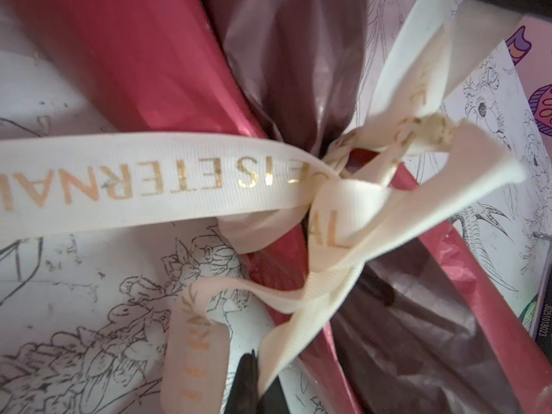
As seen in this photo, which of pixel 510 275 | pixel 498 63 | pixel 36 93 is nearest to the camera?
pixel 36 93

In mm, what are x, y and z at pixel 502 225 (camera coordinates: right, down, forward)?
(235, 19, 308)

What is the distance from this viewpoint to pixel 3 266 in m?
0.08

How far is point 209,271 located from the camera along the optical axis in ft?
0.39

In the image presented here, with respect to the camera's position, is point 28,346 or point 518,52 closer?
point 28,346

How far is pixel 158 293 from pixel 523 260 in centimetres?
38.6

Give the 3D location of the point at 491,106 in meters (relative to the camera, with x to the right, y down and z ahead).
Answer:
(0.251, -0.109, 0.347)

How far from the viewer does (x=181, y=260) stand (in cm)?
11.2

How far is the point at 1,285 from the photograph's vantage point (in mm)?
79

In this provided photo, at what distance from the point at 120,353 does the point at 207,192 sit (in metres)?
0.07

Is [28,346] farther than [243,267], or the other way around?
[243,267]

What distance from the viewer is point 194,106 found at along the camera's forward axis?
0.08 m

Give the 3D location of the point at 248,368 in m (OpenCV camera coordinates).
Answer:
(-0.009, 0.046, 0.083)

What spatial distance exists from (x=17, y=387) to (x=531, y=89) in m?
0.67

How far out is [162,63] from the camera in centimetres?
7.2

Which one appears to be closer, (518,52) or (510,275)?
(510,275)

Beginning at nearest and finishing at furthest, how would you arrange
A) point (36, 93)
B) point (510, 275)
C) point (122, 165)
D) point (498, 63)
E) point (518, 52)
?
point (122, 165) → point (36, 93) → point (510, 275) → point (498, 63) → point (518, 52)

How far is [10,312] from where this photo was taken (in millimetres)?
79

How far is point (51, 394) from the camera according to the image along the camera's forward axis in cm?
8.2

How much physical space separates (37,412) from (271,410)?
0.07 meters

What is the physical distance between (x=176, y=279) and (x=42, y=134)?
6.8cm

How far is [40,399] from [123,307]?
0.108 feet

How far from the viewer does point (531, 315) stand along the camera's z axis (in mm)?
312
